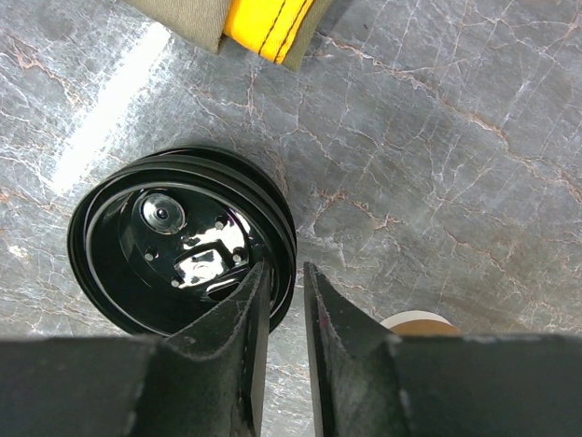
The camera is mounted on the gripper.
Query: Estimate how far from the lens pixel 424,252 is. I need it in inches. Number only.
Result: 8
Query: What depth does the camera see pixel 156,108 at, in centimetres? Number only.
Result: 17
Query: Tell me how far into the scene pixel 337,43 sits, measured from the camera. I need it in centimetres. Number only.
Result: 16
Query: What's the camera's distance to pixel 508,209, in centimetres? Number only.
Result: 19
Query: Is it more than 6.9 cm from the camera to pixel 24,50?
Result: Yep
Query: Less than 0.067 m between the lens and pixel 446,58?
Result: Nope
